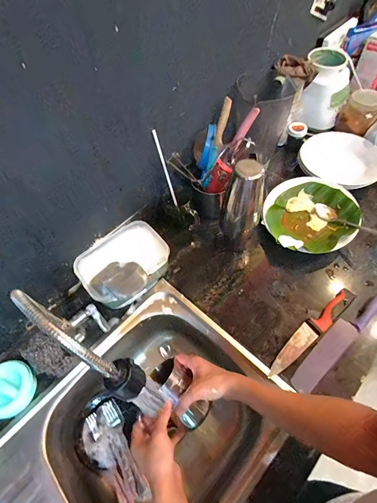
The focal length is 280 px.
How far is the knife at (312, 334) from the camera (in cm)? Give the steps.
Opposite edges: (268, 375), (353, 293)
True size across the view: about 25.2 cm
Apparent size = sqrt((353 - 268)^2 + (375 - 293)^2) = 118 px
Distance = focal length * true size / apparent size = 280 * 25.2 / 118 = 59.8 cm
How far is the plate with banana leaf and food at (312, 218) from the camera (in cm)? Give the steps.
Opposite edges: (261, 217), (361, 217)
True size across the view: about 25.8 cm
Apparent size = 361 - 261 = 100 px
Distance = focal length * true size / apparent size = 280 * 25.8 / 100 = 72.2 cm
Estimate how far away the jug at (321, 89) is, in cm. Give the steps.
Opposite edges: (332, 47), (318, 132)
True size across the view: about 27.2 cm
Apparent size = sqrt((332 - 318)^2 + (132 - 47)^2) = 86 px
Distance = focal length * true size / apparent size = 280 * 27.2 / 86 = 88.6 cm
